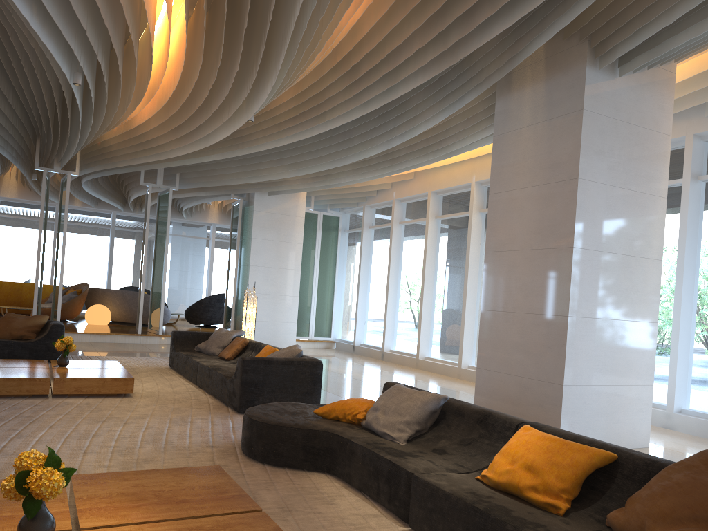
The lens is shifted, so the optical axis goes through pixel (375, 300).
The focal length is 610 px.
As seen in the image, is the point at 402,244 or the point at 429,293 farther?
the point at 402,244

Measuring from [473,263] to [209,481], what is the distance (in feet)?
26.9

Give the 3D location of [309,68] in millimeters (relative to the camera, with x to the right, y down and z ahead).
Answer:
(-774, -2730, 7212)

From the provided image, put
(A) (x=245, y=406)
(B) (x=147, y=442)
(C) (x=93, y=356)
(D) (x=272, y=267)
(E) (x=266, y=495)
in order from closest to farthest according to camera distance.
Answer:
(E) (x=266, y=495) → (B) (x=147, y=442) → (A) (x=245, y=406) → (C) (x=93, y=356) → (D) (x=272, y=267)

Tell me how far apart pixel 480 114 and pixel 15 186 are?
608 inches

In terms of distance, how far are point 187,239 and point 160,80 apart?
12.8m

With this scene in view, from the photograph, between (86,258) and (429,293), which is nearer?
(429,293)

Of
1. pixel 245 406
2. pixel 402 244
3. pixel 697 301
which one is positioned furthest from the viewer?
pixel 402 244

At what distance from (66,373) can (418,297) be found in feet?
24.0

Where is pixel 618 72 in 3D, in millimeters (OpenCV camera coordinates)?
(2276, -2133, 5738)

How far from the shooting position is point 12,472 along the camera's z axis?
12.7 feet

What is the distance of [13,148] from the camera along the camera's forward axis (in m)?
11.9

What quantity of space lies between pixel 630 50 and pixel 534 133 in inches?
42.6

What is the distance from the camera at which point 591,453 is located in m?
3.05

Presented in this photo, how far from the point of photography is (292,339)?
14.5 m

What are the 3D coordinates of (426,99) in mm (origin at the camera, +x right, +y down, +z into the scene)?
(635, -2468, 7529)

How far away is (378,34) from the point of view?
241 inches

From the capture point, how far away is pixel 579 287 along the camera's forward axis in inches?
220

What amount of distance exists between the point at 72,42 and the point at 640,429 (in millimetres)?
6877

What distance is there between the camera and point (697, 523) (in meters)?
2.40

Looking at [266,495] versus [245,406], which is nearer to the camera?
[266,495]

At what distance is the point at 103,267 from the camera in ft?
63.9

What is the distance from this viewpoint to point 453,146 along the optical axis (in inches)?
346
